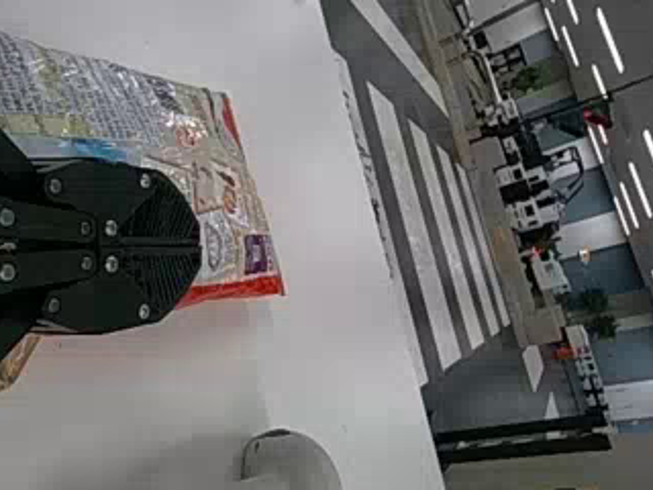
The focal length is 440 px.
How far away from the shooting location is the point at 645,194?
8.540 m

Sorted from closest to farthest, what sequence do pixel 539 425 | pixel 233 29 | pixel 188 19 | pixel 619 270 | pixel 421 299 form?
pixel 188 19
pixel 233 29
pixel 539 425
pixel 421 299
pixel 619 270

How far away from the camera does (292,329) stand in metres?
0.393

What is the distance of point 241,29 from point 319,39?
221 mm

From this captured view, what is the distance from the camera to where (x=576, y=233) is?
44.189 ft

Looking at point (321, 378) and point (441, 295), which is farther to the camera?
point (441, 295)

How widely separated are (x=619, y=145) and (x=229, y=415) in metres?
11.249

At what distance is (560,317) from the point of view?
757.9 cm

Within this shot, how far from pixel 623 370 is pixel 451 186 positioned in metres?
11.386

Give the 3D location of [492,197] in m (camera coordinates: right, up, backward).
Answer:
(2.762, 0.794, -7.270)

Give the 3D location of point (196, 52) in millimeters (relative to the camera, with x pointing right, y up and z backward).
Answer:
(-116, 173, -397)

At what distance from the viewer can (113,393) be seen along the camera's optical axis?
238 mm

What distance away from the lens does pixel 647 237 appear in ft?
32.581

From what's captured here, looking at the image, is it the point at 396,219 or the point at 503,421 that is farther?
the point at 503,421

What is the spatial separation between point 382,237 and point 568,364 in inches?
454.48

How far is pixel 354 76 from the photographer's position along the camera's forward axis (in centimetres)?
320.7

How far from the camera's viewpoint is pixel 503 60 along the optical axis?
13.666 metres

